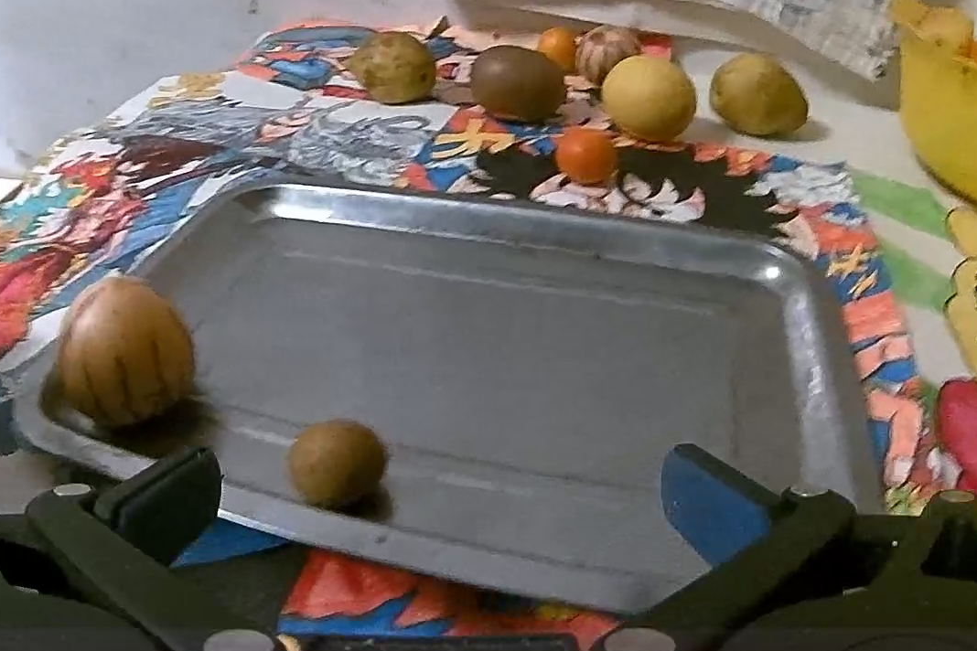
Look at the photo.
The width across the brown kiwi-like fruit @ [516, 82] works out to 6 centimetres.
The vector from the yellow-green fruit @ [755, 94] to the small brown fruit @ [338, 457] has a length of 36 centimetres.
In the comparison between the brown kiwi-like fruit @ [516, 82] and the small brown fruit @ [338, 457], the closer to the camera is the small brown fruit.
